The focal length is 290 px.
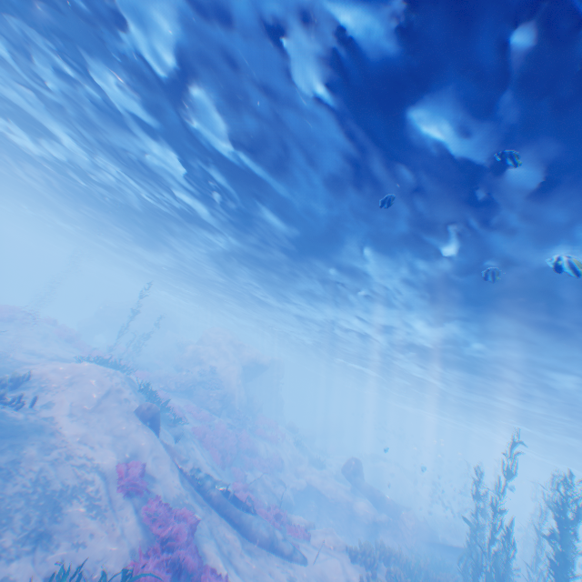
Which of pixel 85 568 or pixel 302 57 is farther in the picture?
pixel 85 568

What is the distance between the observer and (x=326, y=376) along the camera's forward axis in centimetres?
6725

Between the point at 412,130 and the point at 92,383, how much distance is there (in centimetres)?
1706

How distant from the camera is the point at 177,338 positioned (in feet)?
149

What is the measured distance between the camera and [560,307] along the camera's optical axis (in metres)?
10.5

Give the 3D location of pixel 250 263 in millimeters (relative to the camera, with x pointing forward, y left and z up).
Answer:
(20266, 2818, 1932)

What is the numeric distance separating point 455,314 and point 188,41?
14769 millimetres

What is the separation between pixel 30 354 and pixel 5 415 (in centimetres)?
986

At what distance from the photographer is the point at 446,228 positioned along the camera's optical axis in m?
9.42

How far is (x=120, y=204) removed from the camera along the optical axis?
20.7 m

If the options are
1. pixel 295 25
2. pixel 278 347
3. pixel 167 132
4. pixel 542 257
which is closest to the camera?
pixel 295 25

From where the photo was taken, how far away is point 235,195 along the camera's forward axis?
13.1m

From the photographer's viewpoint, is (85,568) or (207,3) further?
(85,568)

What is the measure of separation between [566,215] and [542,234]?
2.76 feet

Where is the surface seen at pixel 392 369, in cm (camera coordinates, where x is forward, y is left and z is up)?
(3150, -1098, -851)

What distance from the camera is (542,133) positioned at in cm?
591

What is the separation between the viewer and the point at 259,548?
1216 centimetres

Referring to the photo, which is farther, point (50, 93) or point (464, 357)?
point (464, 357)

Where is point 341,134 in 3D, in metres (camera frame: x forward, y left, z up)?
(7.92, -1.37, 4.27)

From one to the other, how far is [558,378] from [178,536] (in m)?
19.7

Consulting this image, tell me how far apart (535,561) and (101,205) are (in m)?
35.3

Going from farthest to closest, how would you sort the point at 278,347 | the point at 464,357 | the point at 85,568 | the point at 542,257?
the point at 278,347 > the point at 464,357 > the point at 542,257 > the point at 85,568

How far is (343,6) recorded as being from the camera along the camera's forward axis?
5.45 metres
